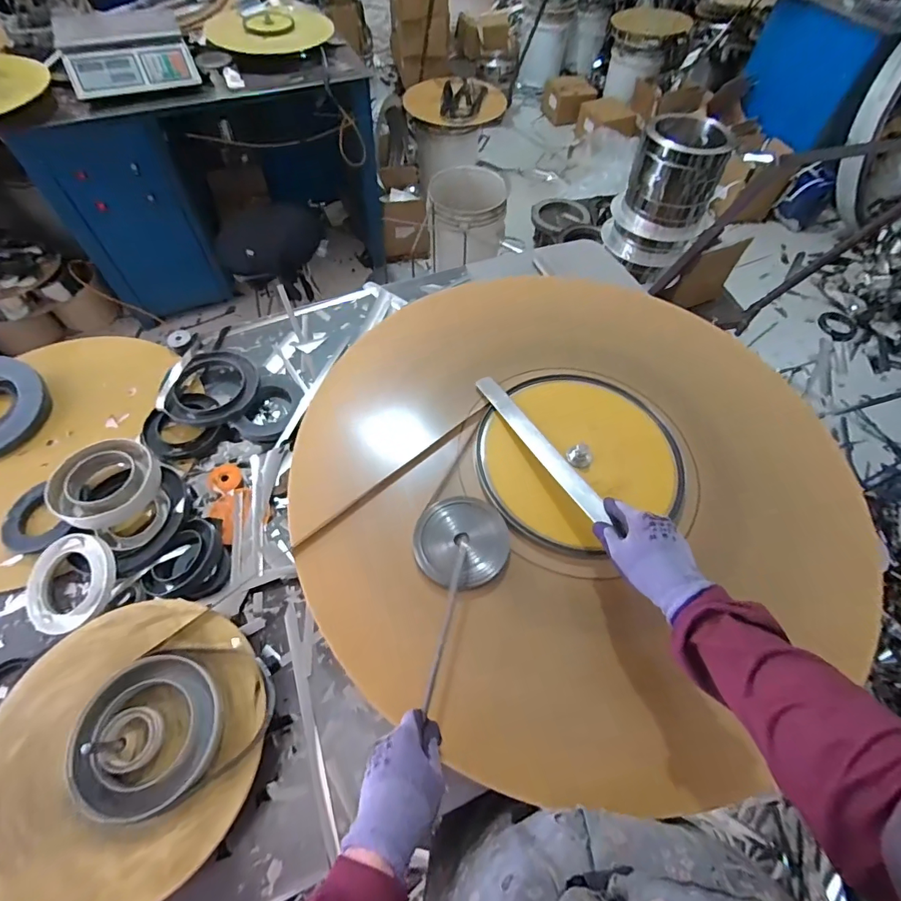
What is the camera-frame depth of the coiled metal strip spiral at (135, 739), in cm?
47.7
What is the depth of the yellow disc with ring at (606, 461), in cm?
66.7
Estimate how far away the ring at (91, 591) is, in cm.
58.7
